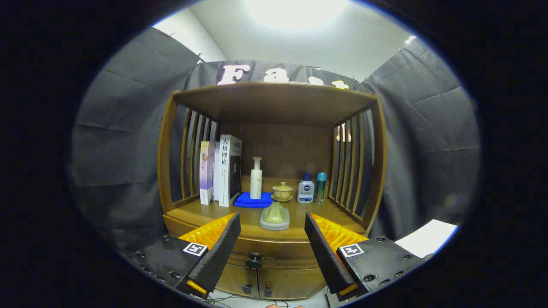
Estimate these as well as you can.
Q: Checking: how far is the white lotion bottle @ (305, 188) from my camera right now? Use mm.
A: 506 mm
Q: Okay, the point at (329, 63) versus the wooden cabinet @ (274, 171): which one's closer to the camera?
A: The wooden cabinet @ (274, 171)
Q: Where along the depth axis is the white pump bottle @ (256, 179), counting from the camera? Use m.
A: 0.499 m
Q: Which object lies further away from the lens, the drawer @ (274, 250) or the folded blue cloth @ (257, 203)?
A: The folded blue cloth
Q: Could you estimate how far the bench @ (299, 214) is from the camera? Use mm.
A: 400 mm
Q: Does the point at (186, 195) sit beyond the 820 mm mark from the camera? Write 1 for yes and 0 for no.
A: 0
